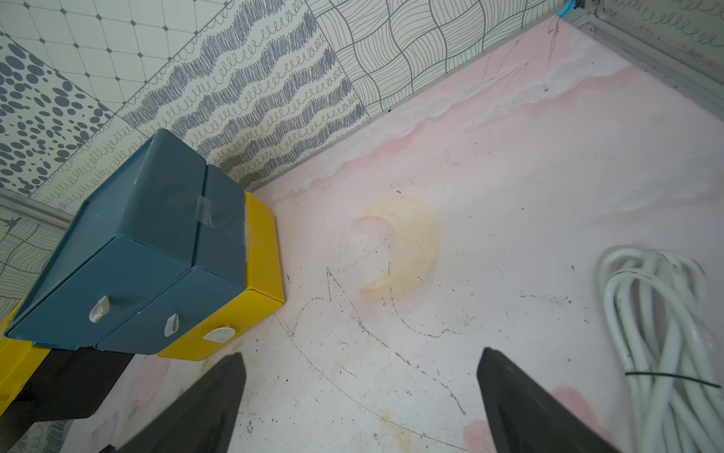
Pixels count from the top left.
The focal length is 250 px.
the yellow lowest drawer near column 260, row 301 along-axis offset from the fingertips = 214 mm
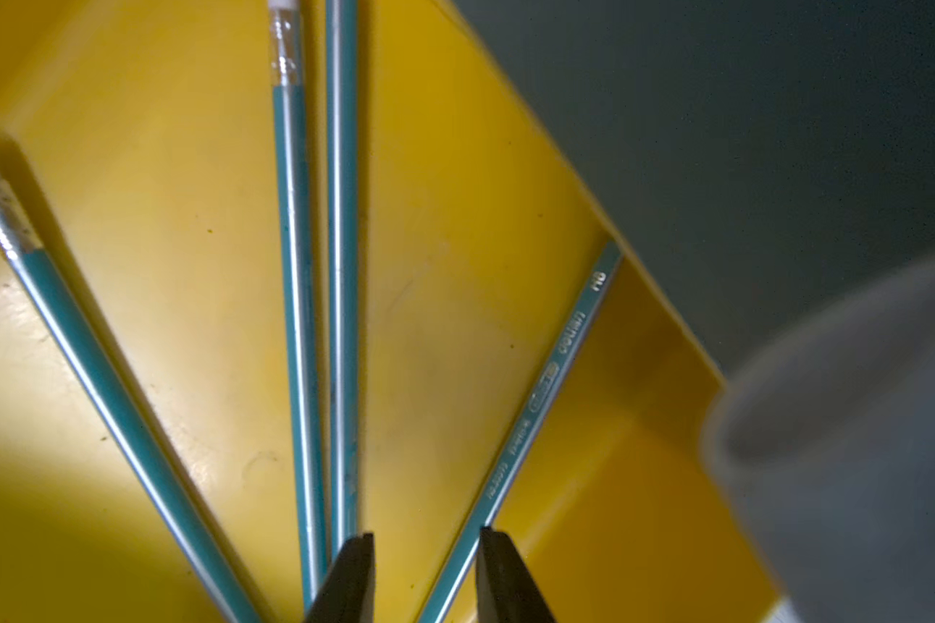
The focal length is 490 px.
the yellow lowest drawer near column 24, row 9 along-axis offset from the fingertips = 43 mm
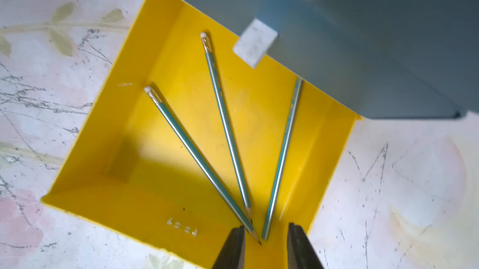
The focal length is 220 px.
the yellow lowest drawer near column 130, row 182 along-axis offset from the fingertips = 98 mm
